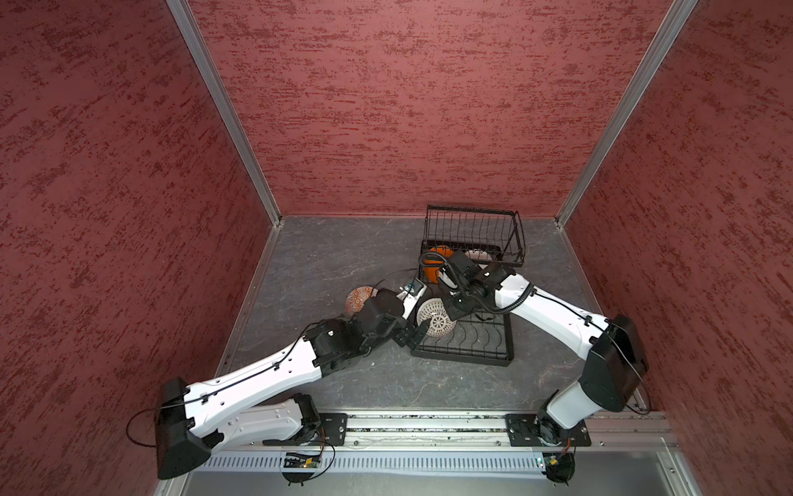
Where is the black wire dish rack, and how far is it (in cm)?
(485, 336), 90.6 cm
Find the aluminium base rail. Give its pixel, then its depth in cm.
(367, 430), 76.3 cm
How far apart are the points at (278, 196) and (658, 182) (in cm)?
124.7
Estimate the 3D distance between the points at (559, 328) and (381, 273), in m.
0.66
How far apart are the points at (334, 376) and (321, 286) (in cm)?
30.9
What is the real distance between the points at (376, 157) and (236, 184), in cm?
47.7
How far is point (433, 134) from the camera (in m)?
0.98
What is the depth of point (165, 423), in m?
0.44
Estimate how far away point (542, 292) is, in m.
0.54
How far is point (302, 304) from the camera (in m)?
0.98
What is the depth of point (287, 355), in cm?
47.5
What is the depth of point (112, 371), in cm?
57.4
